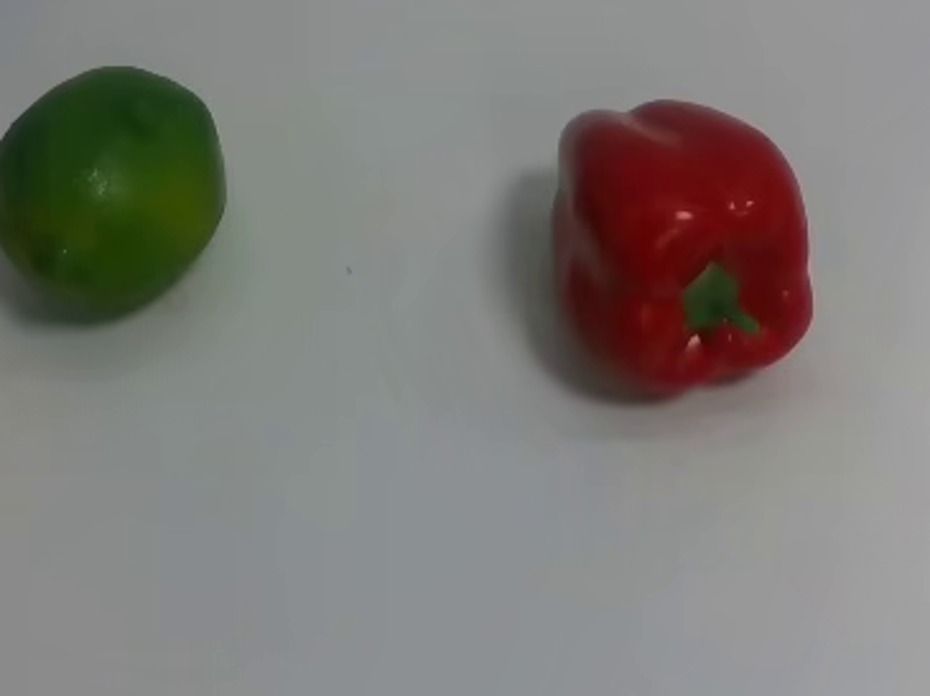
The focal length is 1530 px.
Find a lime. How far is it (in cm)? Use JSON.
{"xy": [103, 187], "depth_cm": 44.1}
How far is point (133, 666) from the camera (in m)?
0.409
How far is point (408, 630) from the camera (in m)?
0.416
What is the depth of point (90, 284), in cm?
45.2
